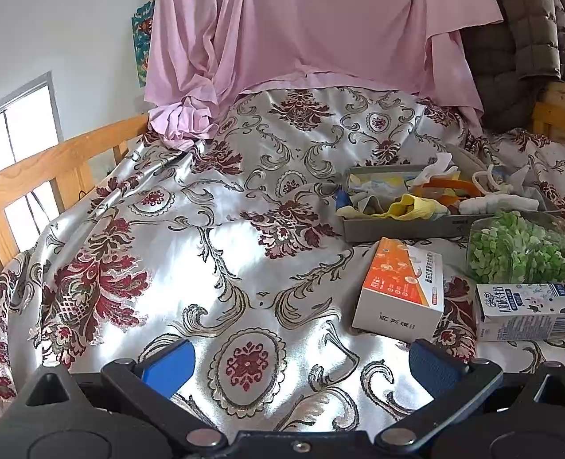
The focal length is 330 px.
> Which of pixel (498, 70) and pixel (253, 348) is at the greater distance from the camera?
My answer is pixel (498, 70).
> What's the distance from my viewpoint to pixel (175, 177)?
It's 52.0cm away.
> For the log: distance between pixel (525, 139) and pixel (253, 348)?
It's about 74.3cm.
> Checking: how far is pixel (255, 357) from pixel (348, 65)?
Best guess: 106.6cm.
